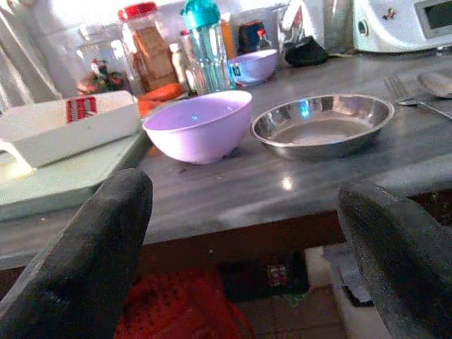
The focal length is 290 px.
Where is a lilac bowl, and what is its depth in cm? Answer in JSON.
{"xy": [198, 130], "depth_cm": 30.3}
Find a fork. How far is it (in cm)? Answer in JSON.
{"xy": [393, 82], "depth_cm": 45.9}
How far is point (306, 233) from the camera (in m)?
0.26
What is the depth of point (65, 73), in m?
0.88
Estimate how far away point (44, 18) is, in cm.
81.7
